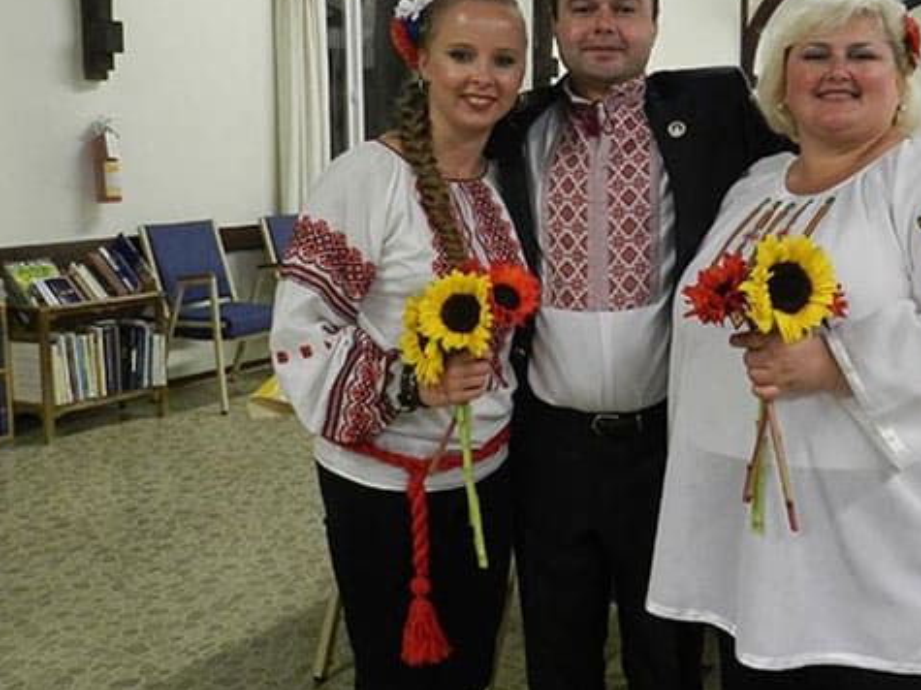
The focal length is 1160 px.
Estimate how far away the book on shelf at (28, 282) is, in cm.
516.0
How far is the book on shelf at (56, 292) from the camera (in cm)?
527.0
